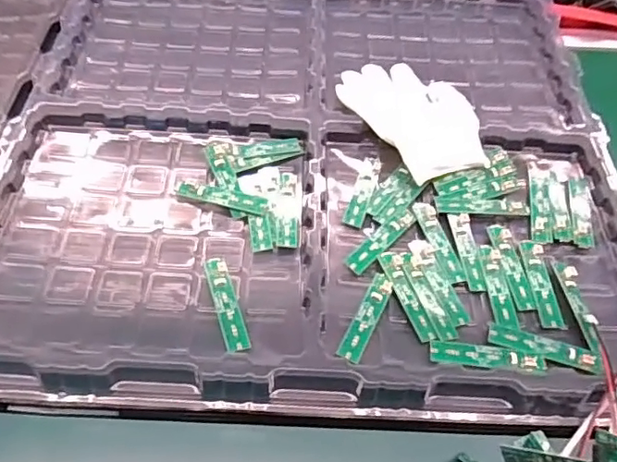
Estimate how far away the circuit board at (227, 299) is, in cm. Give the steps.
Opposite edges: (213, 257), (240, 352)
Physical span ~ 7.6 cm
Span in pixels = sqrt((240 - 213)**2 + (352 - 257)**2) = 99 px
Focal length ~ 550 px
Depth = focal length * physical span / span in pixels = 550 * 7.6 / 99 = 42.2 cm
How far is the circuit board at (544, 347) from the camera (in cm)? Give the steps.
Opposite edges: (487, 331), (601, 365)
Physical span ~ 9.0 cm
Span in pixels = sqrt((601 - 487)**2 + (365 - 331)**2) = 119 px
Depth = focal length * physical span / span in pixels = 550 * 9.0 / 119 = 41.6 cm
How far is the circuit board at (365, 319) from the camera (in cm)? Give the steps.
Opposite edges: (387, 276), (346, 359)
Physical span ~ 7.2 cm
Span in pixels = sqrt((387 - 346)**2 + (359 - 276)**2) = 93 px
Depth = focal length * physical span / span in pixels = 550 * 7.2 / 93 = 42.6 cm
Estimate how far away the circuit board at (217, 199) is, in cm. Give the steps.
Opposite edges: (177, 188), (269, 208)
Physical span ~ 8.3 cm
Span in pixels = sqrt((269 - 177)**2 + (208 - 188)**2) = 94 px
Depth = focal length * physical span / span in pixels = 550 * 8.3 / 94 = 48.6 cm
